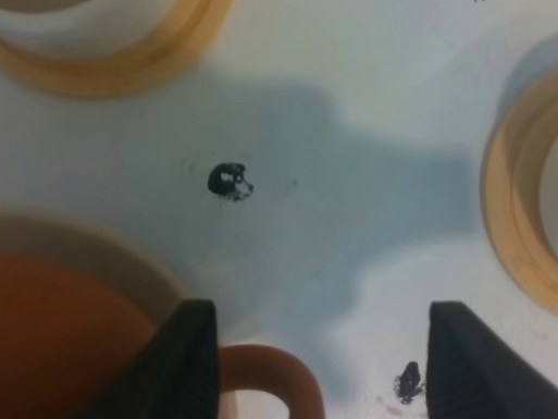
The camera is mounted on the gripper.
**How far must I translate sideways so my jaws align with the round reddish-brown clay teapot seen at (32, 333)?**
2.0 inches left.

